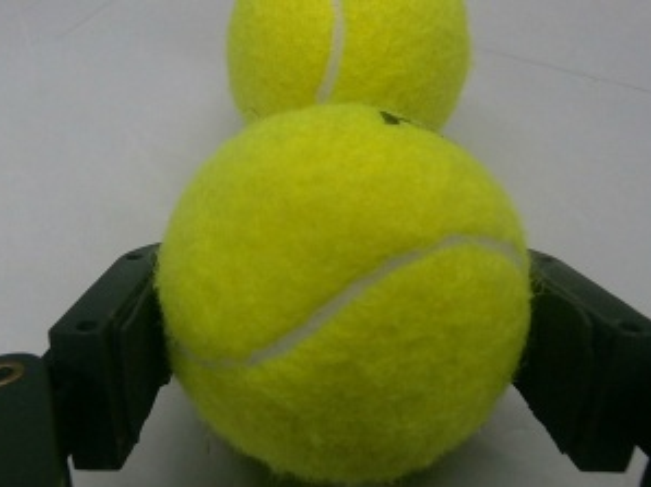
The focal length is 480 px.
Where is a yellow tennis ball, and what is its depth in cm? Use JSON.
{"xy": [344, 282], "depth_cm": 5.3}
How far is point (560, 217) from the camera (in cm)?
14.4
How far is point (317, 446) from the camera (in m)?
0.06
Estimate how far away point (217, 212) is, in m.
0.06
